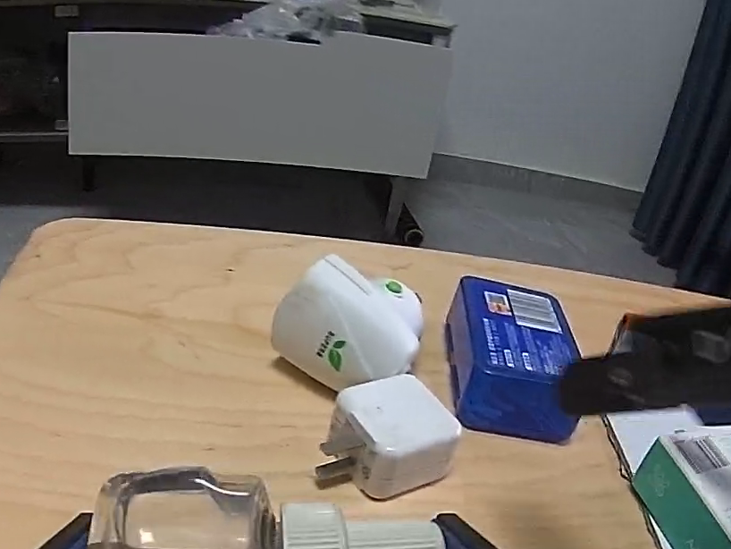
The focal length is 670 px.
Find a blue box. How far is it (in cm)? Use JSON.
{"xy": [510, 355], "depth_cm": 28.3}
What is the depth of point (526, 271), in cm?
42.0
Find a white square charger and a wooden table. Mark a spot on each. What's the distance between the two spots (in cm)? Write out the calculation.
White square charger: at (394, 435), depth ≈ 24.2 cm
Wooden table: at (113, 373), depth ≈ 29.3 cm
Offset across the image ≈ 11.8 cm
Depth offset = 29.3 - 24.2 = 5.1 cm
Total distance = √(offset across the image² + depth offset²) = √(11.8² + 5.1²) = 12.9 cm
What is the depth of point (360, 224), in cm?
131.3
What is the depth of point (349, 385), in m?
0.280
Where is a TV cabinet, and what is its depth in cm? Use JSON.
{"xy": [256, 105], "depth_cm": 97.3}
